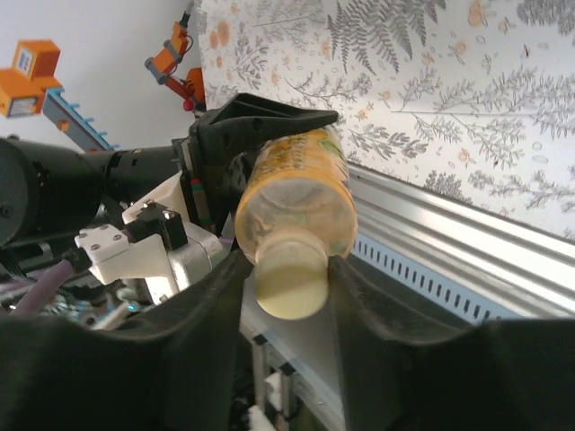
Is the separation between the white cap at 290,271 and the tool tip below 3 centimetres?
yep

